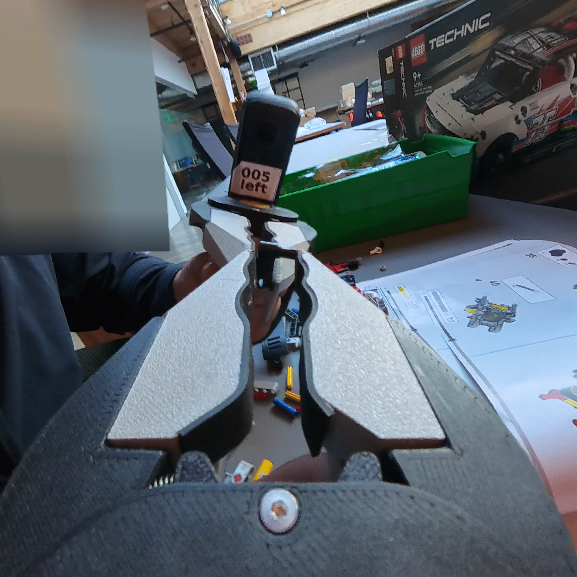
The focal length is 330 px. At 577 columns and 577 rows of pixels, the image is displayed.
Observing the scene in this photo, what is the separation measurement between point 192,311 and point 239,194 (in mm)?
208

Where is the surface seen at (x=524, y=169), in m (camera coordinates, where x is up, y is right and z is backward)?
(0.163, 0.321, -0.458)

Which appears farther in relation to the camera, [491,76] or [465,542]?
[491,76]

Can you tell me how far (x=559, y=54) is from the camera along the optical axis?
0.370m

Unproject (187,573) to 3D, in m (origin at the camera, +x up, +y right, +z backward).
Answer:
(-0.038, -0.013, -0.043)

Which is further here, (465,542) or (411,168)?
(411,168)

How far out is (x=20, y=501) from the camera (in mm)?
53

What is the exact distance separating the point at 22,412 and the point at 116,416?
242 mm

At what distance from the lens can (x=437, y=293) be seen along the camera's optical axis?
1.097 ft

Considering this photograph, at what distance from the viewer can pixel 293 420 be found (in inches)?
9.69

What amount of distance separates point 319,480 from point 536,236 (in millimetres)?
367

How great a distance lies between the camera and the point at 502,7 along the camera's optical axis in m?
0.405

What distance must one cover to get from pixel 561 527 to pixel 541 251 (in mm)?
378

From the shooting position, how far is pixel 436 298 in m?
0.326

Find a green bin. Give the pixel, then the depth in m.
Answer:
(385,191), 0.461 m

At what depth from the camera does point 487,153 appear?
50.7cm

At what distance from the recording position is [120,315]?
1.313 feet
